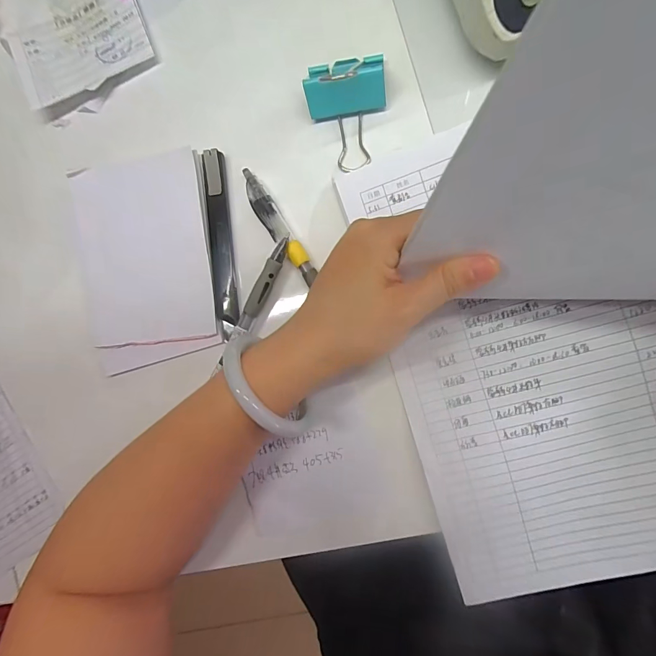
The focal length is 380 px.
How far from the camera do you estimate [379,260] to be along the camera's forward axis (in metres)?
0.176

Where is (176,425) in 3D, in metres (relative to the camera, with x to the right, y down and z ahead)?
(-0.081, 0.052, 0.203)

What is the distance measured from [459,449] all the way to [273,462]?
124 millimetres

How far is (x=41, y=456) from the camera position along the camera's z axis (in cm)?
29.5

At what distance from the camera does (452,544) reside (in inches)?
9.48

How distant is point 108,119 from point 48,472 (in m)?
0.274

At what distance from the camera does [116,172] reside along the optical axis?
10.95 inches

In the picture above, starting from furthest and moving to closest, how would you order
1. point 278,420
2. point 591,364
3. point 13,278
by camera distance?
1. point 13,278
2. point 591,364
3. point 278,420

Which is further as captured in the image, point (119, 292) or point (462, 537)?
point (119, 292)

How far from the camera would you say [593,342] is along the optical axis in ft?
0.743

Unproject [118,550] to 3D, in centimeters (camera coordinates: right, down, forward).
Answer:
(-11.4, 12.1, 20.6)

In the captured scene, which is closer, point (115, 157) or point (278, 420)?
point (278, 420)

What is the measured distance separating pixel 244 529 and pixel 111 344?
6.51 inches

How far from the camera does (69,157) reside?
278mm

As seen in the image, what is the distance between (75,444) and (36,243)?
0.166 m

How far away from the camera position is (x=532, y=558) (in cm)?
23.4

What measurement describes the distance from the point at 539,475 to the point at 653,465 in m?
0.065

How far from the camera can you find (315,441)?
25.7 centimetres

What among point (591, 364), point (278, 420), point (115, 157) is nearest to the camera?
point (278, 420)

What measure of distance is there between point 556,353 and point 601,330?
0.028 meters

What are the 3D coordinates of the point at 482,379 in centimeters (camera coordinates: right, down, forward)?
(9.7, 3.3, 23.9)

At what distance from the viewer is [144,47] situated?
0.899 feet

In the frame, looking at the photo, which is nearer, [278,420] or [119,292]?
[278,420]
